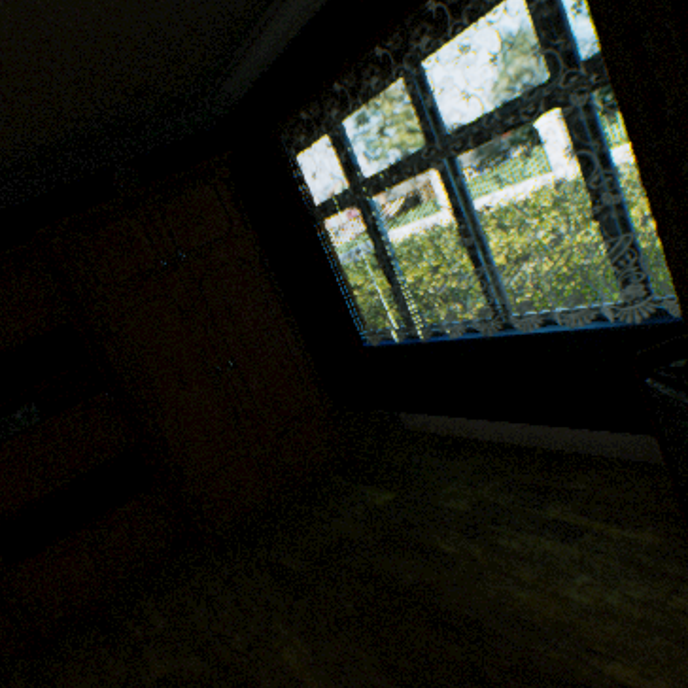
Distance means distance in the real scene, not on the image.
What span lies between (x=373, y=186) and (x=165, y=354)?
1.86 m

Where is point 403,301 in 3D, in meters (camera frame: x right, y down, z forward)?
(0.40, -0.29, 4.71)

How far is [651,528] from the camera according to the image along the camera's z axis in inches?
116

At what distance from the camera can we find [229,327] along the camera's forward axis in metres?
4.43

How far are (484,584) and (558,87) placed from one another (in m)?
2.33

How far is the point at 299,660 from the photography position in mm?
2843

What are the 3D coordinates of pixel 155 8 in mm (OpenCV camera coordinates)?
(-1001, -1735, 3188)

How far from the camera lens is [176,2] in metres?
3.26

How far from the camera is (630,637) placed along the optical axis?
2379 mm

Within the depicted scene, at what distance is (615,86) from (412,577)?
93.8 inches

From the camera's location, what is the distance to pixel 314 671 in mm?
2732

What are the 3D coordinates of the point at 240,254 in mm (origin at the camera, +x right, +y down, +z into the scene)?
(-793, -652, 4505)

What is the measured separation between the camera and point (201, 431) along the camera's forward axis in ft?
14.0

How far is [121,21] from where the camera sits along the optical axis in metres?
3.12

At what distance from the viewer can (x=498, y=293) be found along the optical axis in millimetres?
3973
